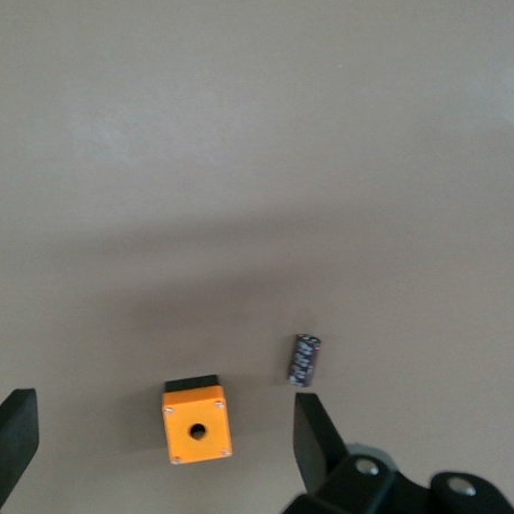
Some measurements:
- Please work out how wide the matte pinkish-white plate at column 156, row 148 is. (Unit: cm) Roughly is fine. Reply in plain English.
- I can't spot any matte pinkish-white plate.
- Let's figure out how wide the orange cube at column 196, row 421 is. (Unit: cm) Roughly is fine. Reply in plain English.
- The orange cube at column 196, row 421 measures 8 cm across.
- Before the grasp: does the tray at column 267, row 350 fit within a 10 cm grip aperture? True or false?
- I can't find the tray in this picture.
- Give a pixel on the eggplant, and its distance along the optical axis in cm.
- I can't see the eggplant here.
